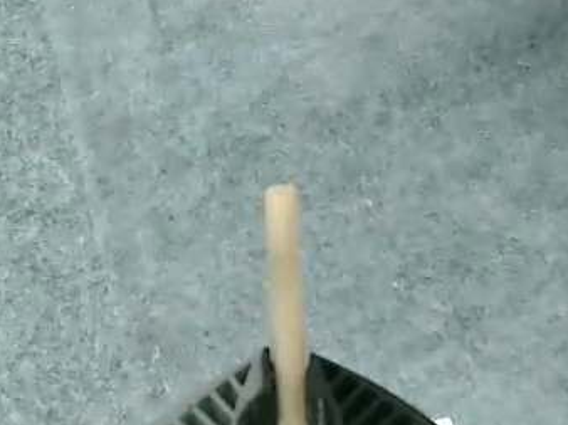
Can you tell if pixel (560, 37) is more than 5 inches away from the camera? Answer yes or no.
Yes.
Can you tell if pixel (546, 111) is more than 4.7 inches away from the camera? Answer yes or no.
Yes.
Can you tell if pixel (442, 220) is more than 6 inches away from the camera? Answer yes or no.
Yes.
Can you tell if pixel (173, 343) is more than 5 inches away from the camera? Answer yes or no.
Yes.
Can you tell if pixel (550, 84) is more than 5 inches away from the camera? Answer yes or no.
Yes.
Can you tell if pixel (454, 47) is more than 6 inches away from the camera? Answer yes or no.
Yes.
